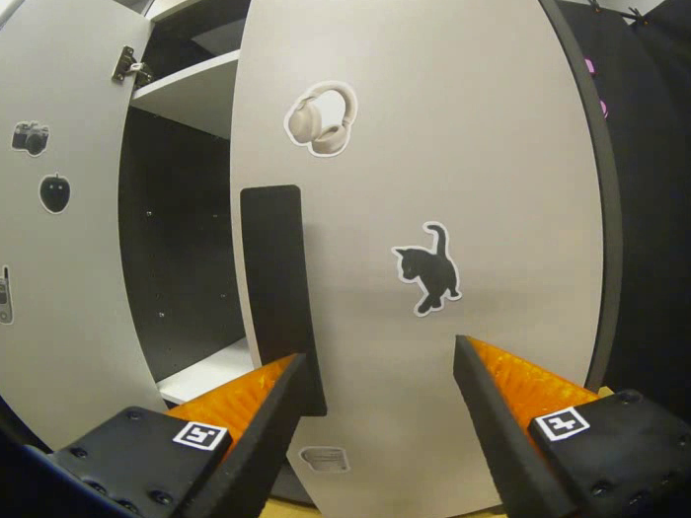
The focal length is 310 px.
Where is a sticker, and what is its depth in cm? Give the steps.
Position in the image: (423, 263)
Opposite edges: (399, 276), (452, 261)
Apparent size = √((452 − 399)² + (276 − 261)²) = 55 px
Physical size ≈ 3.9 cm
Distance from the camera = focal length × physical size / apparent size = 310 × 3.9 / 55 = 22.0 cm
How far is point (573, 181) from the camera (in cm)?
19.8
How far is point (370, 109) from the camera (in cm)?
22.0
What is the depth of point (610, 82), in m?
0.631
